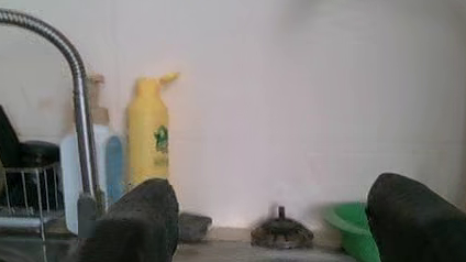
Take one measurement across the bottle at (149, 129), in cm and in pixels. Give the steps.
Real size ~ 4.6 cm
Endpoints: (128, 127), (167, 131)
Size in the image = sqrt((167 - 128)**2 + (131 - 127)**2) = 39 px
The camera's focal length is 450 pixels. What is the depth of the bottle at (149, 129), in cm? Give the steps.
Depth = focal length * real size / size in the image = 450 * 4.6 / 39 = 53.1 cm
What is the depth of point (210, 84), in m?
0.545
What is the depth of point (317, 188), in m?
0.555
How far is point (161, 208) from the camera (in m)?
0.086
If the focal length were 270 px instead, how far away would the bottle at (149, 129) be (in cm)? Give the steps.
Depth = focal length * real size / size in the image = 270 * 4.6 / 39 = 31.8 cm
